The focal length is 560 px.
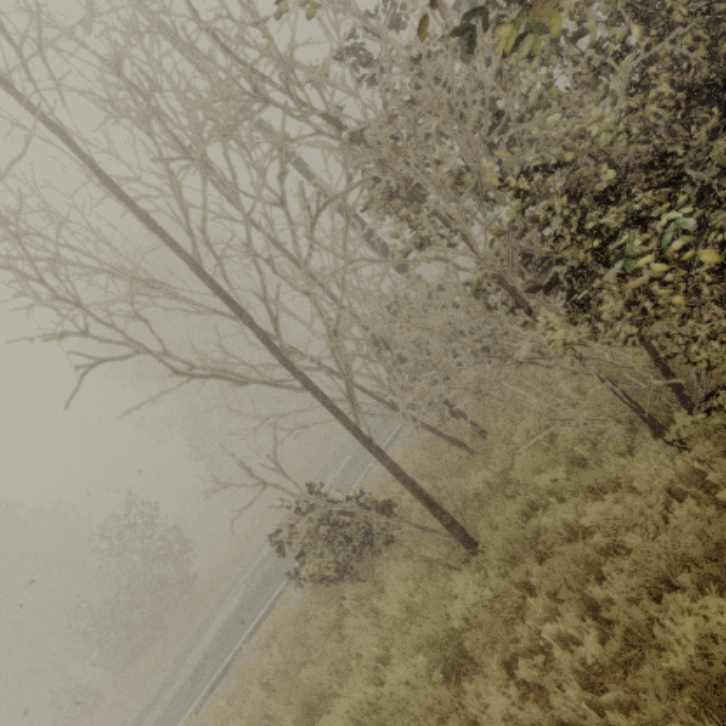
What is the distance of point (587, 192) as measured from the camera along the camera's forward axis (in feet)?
19.8

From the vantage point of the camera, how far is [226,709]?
32.7ft

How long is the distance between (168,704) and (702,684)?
45.1ft

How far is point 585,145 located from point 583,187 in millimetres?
480

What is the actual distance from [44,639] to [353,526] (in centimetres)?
3205

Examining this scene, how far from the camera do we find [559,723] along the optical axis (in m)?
4.59

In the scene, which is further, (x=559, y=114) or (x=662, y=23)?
(x=559, y=114)

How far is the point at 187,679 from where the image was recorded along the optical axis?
13.6 meters

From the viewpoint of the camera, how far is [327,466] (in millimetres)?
21205

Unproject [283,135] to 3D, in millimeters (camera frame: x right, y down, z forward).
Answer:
(-855, -2282, 5878)

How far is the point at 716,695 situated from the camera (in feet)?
12.7

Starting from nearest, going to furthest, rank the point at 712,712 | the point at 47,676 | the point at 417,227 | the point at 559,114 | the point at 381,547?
the point at 712,712 < the point at 559,114 < the point at 417,227 < the point at 381,547 < the point at 47,676

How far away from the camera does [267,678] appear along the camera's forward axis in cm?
941

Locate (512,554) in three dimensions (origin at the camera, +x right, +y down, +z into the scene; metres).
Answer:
(1.75, 2.34, 6.83)

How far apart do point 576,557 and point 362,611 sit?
439 cm

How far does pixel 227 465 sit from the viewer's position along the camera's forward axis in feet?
113

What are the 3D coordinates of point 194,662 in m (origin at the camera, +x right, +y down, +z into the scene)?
(-4.72, 8.39, 14.38)

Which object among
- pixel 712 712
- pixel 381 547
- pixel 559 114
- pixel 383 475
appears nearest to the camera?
pixel 712 712

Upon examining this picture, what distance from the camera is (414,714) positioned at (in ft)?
18.6

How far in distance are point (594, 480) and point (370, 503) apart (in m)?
4.47

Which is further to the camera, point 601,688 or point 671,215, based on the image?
point 601,688

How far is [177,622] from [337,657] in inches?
680

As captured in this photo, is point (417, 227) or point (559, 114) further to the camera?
point (417, 227)
